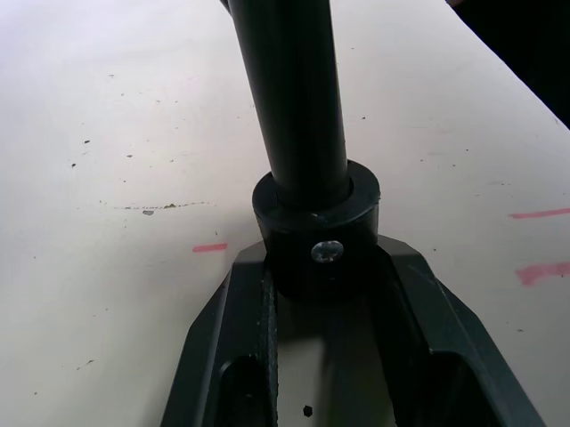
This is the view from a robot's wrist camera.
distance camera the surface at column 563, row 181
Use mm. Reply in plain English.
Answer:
The surface at column 563, row 181 lies at roughly 116 millimetres from the camera.
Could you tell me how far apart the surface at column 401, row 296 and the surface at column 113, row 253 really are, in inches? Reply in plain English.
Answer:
The 3D distance between the surface at column 401, row 296 and the surface at column 113, row 253 comes to 3.7 inches.
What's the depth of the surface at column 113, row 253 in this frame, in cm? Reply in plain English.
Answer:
The distance from the camera to the surface at column 113, row 253 is 11.6 centimetres.
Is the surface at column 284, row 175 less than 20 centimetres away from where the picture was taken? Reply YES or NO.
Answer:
YES
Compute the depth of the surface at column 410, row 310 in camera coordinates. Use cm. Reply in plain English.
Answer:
The depth of the surface at column 410, row 310 is 6.3 centimetres.
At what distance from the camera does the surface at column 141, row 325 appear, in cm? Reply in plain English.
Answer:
From the viewpoint of this photo, the surface at column 141, row 325 is 9.8 centimetres away.
